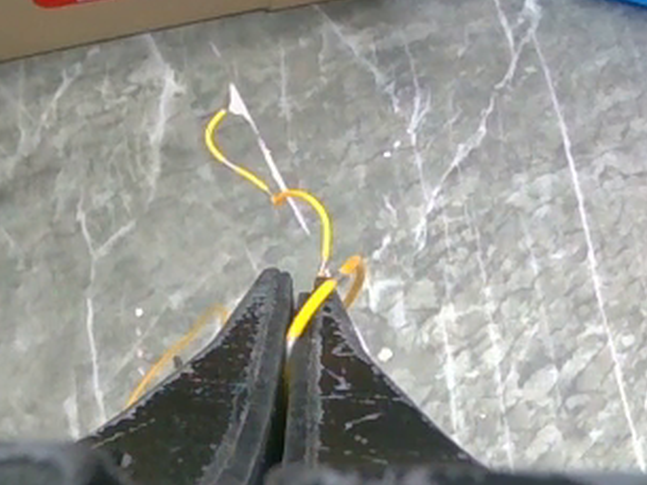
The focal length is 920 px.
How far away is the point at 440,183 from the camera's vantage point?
0.54m

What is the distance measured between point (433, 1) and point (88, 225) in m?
0.28

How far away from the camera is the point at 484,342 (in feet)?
1.66

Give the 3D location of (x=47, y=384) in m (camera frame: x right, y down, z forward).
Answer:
(-0.127, 0.065, 0.428)

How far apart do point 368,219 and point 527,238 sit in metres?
0.10

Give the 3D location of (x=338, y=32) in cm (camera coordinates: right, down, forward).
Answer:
(0.9, -13.1, 56.3)

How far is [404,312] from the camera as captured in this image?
1.631 ft

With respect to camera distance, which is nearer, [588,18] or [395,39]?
[395,39]

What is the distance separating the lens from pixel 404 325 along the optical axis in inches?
19.45

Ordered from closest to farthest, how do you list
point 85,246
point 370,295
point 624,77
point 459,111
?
point 85,246 < point 370,295 < point 459,111 < point 624,77

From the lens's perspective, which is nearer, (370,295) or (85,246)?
(85,246)

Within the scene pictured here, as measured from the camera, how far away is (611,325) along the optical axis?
0.53 m

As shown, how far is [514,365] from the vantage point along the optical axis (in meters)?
0.50

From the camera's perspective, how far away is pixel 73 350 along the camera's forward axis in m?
0.44

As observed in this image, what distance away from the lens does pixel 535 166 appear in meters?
0.57

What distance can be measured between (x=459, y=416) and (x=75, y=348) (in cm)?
19.7

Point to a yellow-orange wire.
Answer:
(325,227)

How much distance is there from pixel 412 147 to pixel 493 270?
0.09 meters
